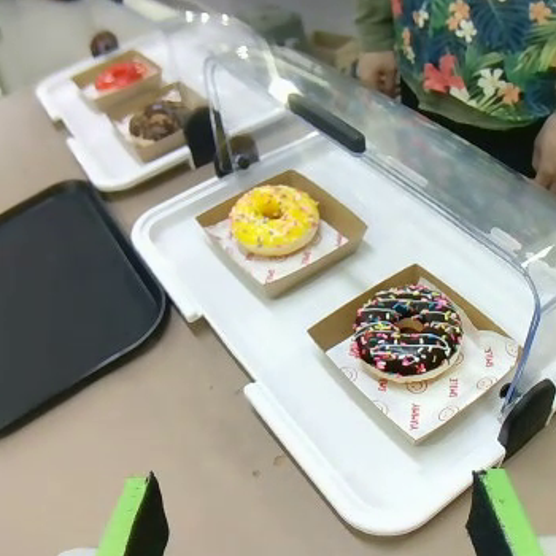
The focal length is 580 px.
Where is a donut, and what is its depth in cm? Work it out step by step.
Position in the image: (407, 324)
Endpoints: (357, 342), (460, 326)
Span in the image = √((460 - 357)² + (342 - 326)²) = 104 px
Real span ≈ 8.7 cm
Distance from the camera = focal length · real span / span in the image = 580 · 8.7 / 104 = 48.5 cm
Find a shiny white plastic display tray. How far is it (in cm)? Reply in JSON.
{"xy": [386, 483], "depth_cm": 42.1}
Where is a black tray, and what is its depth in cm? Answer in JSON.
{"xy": [43, 299], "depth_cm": 56.9}
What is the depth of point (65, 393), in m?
0.491
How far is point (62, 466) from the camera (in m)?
0.448
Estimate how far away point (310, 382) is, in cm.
48.2
